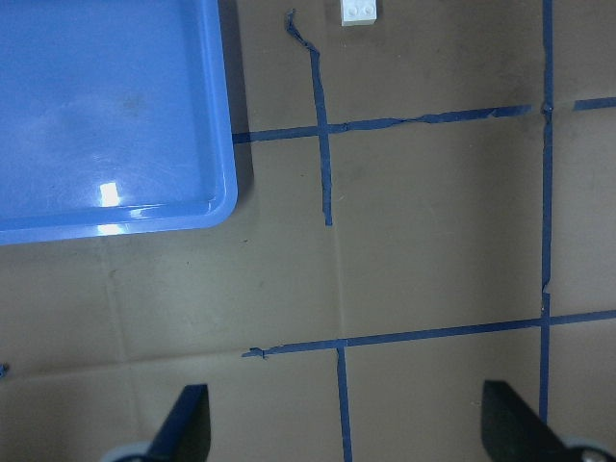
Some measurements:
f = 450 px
depth of the point at column 78, row 137 Around 458 mm
How far from the point at column 323, row 382 is the point at column 149, row 309? Around 215 mm
The point at column 65, row 432 or the point at column 98, row 95: which one is farther away from the camera? The point at column 65, row 432
How far does the point at column 149, row 309 lie from the point of view of this shot? Around 498 mm
